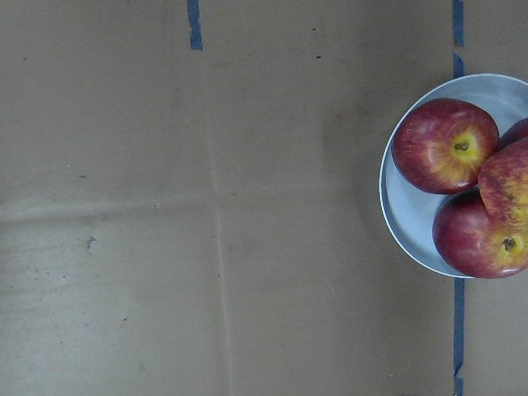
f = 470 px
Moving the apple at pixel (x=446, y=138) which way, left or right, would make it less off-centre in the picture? Left
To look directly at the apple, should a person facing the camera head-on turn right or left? Left
